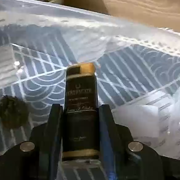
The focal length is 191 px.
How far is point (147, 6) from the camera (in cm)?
27.5
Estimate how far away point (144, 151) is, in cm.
7.5
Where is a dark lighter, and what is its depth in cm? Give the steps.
Position in the image: (80, 104)
Opposite edges: (64, 111), (98, 111)
Span in pixels = 98 - 64 = 34 px
Actual span ≈ 2.1 cm
Distance = focal length · actual span / span in pixels = 191 · 2.1 / 34 = 11.8 cm
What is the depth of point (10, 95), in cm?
19.5
